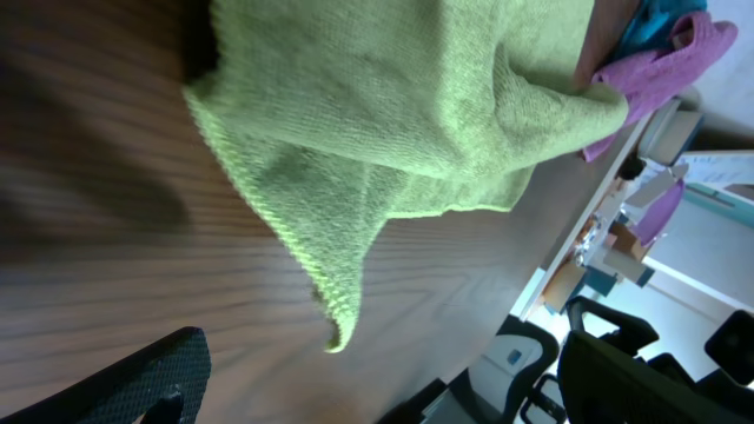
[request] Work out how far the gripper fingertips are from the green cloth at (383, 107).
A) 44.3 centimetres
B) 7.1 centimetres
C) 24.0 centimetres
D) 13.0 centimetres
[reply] B)
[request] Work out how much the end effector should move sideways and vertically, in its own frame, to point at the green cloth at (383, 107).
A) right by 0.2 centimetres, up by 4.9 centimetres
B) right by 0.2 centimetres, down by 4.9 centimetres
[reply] A)
